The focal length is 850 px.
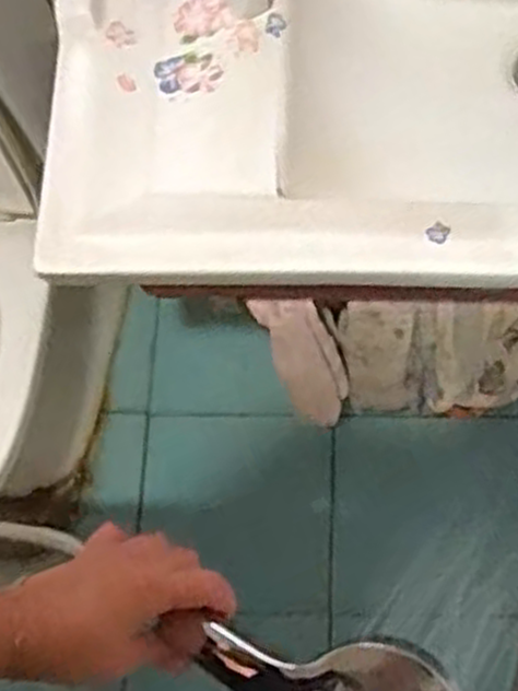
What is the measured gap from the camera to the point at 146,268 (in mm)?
609

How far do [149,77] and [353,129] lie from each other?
218 millimetres

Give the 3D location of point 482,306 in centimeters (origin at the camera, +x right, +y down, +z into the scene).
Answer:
(20.4, -3.6, 75.7)

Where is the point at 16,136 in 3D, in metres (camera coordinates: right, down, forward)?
(-0.245, -0.216, 0.896)

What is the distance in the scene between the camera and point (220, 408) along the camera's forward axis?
1365 millimetres

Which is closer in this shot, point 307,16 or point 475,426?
point 307,16

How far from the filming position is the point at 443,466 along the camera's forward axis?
4.072 feet

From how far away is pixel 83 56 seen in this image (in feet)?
2.149

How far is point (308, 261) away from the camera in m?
0.593

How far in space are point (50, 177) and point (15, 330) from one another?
0.468 m

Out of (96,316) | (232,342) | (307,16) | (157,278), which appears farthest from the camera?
(232,342)

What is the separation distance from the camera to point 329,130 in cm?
79.3

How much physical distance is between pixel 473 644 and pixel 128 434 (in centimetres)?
60.9

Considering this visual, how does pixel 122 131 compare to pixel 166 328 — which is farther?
pixel 166 328

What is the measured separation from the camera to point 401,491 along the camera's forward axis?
4.125ft

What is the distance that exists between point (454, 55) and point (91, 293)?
605 mm

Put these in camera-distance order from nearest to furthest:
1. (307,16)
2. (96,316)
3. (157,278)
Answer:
(157,278)
(307,16)
(96,316)

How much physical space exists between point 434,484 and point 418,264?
725 millimetres

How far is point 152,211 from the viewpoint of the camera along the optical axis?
24.94 inches

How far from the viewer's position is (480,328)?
0.798 meters

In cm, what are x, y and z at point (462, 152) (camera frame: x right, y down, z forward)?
(19.1, -18.2, 77.5)

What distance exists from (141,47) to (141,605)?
41.8 centimetres

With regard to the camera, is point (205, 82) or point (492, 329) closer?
point (205, 82)
